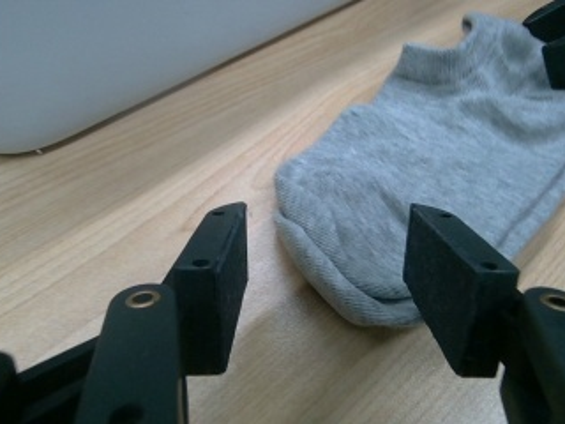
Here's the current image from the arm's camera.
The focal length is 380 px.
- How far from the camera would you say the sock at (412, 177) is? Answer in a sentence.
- I'd say 13.1 cm.
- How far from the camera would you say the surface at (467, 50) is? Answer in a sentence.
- I'd say 15.8 cm.
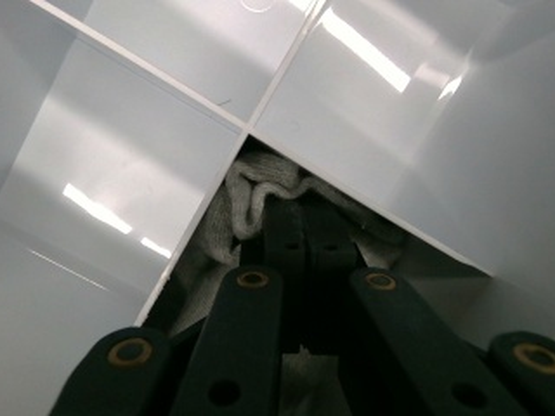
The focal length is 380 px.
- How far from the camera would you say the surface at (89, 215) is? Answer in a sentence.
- I'd say 12.3 cm.
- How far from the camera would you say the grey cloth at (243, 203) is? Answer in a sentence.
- I'd say 9.8 cm.
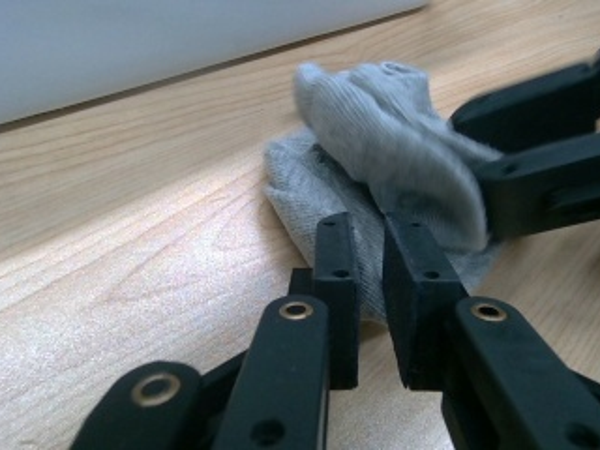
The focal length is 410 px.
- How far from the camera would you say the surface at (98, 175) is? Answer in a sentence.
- I'd say 12.9 cm.
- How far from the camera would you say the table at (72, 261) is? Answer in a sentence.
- I'd say 11.1 cm.
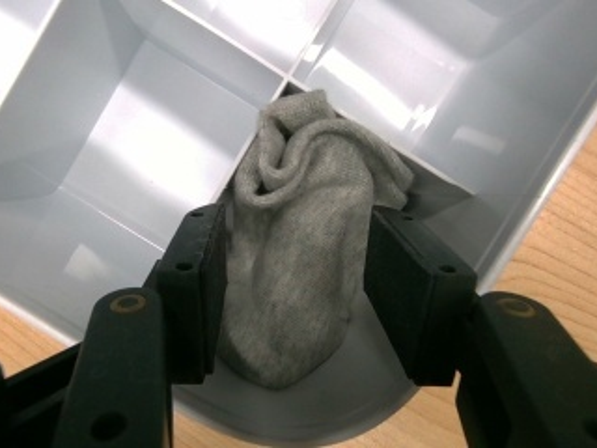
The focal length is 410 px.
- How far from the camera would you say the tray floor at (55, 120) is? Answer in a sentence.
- I'd say 12.6 cm.
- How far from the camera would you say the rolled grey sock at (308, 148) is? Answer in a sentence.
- I'd say 9.5 cm.
